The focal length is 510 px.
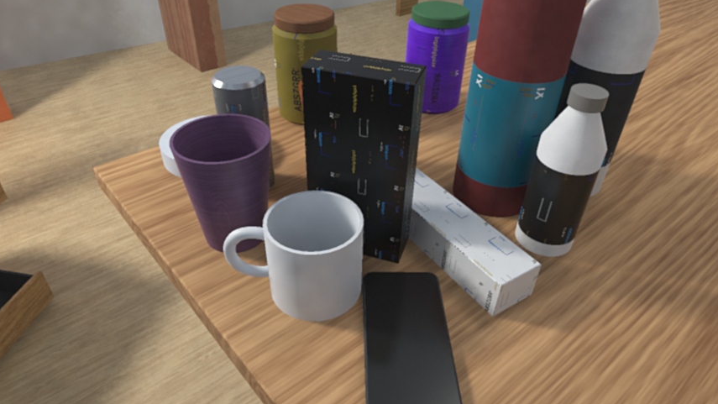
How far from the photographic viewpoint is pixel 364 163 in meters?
0.433

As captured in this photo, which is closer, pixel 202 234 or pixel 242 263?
pixel 242 263

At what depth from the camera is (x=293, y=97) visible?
2.209ft

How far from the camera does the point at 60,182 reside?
2.034 meters

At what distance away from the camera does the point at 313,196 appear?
0.450 m

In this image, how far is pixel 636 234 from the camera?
53.1cm

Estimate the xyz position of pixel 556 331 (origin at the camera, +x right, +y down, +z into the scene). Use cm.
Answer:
(16.7, 10.9, 42.9)

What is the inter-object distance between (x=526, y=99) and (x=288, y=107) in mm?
334

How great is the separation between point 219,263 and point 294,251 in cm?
13.0

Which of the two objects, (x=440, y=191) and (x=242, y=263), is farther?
(x=440, y=191)

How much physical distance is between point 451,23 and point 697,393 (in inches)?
18.98

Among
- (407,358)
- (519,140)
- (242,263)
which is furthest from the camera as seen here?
(519,140)

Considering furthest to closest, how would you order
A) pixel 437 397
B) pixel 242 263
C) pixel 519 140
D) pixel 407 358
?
pixel 519 140 → pixel 242 263 → pixel 407 358 → pixel 437 397

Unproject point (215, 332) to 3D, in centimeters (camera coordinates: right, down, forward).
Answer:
(-12.3, 11.1, 43.7)

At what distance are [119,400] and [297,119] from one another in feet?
3.311

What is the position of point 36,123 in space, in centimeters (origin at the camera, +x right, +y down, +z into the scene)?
(-151.7, -37.2, 240.8)

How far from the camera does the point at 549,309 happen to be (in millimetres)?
448

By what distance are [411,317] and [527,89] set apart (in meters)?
0.229

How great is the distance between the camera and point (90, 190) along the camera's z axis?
1.998 metres

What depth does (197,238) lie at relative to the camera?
514 millimetres

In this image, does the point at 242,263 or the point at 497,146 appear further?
the point at 497,146

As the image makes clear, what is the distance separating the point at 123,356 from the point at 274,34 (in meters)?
1.125

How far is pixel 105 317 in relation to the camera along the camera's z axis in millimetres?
1506
